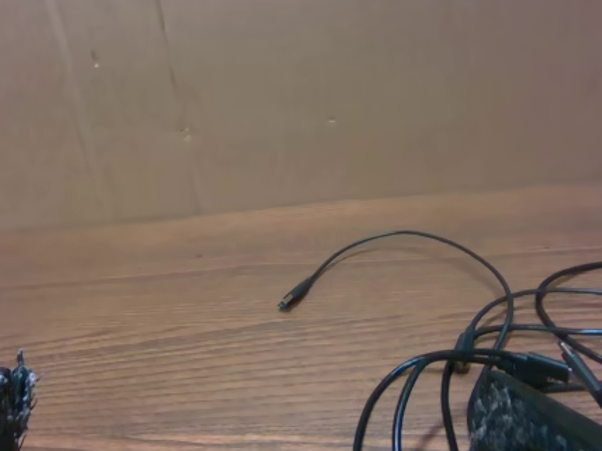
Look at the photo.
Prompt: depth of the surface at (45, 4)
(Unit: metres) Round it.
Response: 0.53 m.

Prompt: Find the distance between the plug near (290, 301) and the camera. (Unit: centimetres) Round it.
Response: 43 cm or so.

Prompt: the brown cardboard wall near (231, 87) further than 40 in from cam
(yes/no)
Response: No

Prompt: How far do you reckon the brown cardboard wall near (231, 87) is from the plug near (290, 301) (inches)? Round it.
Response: Around 12 in.

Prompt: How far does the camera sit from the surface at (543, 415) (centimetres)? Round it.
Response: Close to 8 cm.

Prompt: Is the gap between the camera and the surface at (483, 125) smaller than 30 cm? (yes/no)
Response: No

